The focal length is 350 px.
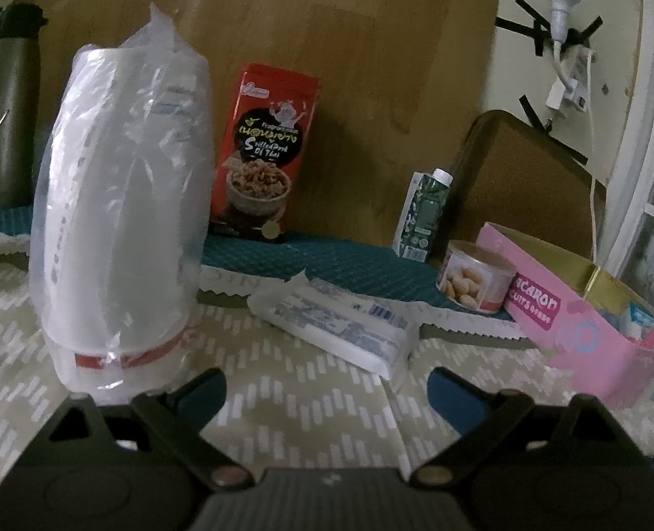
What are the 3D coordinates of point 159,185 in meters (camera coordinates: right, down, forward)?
(-0.065, -0.032, 0.121)

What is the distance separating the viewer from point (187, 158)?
130 mm

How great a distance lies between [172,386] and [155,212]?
0.09m

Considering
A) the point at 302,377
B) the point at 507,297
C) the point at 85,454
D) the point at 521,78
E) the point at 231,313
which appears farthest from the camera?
the point at 521,78

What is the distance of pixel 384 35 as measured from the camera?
0.39 metres

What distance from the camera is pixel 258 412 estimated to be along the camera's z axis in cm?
15.8

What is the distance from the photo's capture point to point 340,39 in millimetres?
383

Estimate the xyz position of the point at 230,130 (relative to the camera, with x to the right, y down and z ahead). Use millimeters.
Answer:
(-97, -138, 324)

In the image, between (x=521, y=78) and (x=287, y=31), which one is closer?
(x=287, y=31)

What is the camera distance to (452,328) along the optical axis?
29.0 centimetres

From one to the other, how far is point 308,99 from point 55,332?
30.5 centimetres

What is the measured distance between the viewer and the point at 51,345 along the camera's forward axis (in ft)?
0.40

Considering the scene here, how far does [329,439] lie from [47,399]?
0.469 ft

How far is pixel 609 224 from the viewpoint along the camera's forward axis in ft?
1.80

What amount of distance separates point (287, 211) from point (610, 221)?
2.177 ft

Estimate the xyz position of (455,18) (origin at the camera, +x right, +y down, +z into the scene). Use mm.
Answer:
(182, -361, 379)

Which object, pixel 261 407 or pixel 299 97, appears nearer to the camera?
pixel 261 407

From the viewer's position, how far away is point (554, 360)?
0.27 metres

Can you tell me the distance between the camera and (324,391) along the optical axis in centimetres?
18.4

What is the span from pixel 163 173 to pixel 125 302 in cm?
5.4

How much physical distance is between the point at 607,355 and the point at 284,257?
0.31m

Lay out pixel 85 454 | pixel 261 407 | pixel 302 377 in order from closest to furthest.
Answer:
pixel 85 454 → pixel 261 407 → pixel 302 377

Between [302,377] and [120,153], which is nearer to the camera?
[120,153]
